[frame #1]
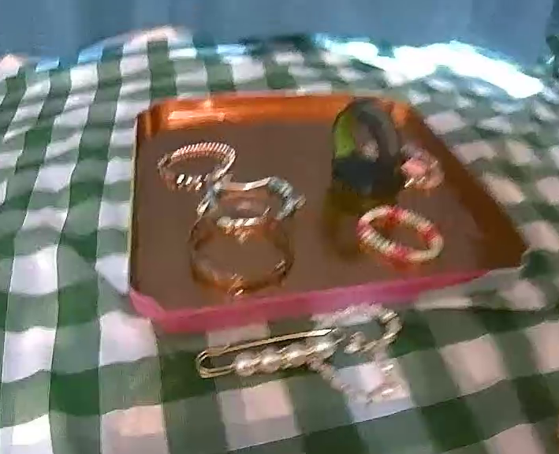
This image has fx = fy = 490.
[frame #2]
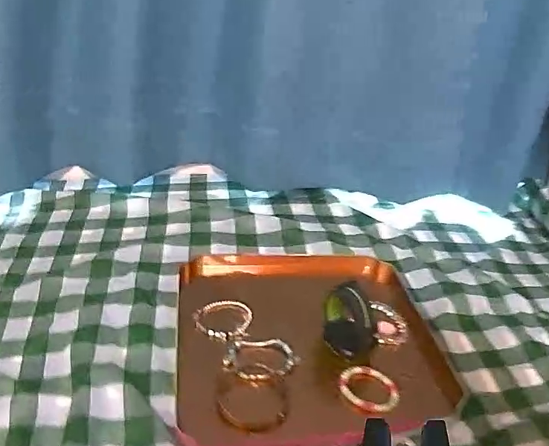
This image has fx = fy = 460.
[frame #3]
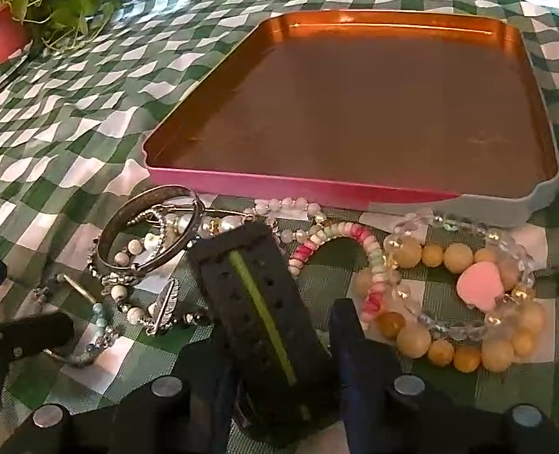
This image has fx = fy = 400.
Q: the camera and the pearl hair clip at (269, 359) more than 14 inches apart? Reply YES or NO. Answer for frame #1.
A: NO
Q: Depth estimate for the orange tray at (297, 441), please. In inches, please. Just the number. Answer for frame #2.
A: 12.6
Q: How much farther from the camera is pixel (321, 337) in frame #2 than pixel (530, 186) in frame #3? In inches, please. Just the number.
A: 10.7
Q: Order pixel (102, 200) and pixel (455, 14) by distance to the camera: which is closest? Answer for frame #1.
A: pixel (102, 200)
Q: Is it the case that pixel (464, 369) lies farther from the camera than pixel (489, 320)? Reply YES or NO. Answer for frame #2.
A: NO
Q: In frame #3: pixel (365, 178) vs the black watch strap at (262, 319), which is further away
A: pixel (365, 178)
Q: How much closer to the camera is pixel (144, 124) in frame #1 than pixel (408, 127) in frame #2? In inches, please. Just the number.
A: 8.6
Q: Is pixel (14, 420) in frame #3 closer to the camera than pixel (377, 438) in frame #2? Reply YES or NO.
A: NO
